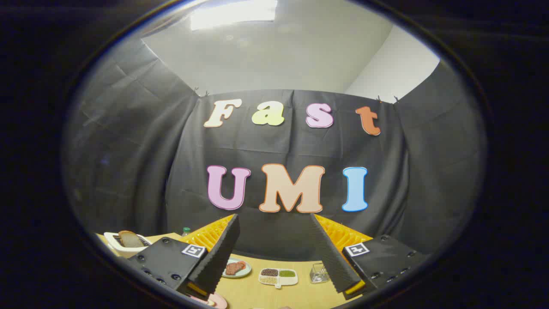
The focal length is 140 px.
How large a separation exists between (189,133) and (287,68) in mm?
1644

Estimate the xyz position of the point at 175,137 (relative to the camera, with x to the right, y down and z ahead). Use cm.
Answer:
(-83.5, -21.5, 91.3)

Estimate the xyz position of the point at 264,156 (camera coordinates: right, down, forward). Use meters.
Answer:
(-0.074, -0.025, 0.765)

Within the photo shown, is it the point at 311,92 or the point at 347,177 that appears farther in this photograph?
the point at 311,92

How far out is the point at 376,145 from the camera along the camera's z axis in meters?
0.675

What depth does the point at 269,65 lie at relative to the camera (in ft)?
5.088

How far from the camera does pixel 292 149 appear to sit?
29.45 inches

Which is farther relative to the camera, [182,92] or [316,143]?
[182,92]

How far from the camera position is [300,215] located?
2.157ft

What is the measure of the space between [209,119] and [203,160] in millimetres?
382

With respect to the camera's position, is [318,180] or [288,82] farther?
[288,82]

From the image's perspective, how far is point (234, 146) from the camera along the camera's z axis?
0.828 meters

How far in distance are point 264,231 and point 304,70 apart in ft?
7.175

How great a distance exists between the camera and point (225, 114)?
941 mm

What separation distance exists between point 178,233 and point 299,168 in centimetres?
98.3

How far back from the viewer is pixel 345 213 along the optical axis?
1.995 ft

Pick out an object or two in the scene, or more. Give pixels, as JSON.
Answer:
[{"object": "pink plate", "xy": [219, 301]}, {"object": "green-capped bottle", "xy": [186, 232]}, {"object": "white toaster", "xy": [112, 241]}, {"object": "small clear glass container", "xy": [318, 274]}, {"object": "white divided tray", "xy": [278, 282]}, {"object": "pale plate", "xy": [245, 271]}]

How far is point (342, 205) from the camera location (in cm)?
62.2
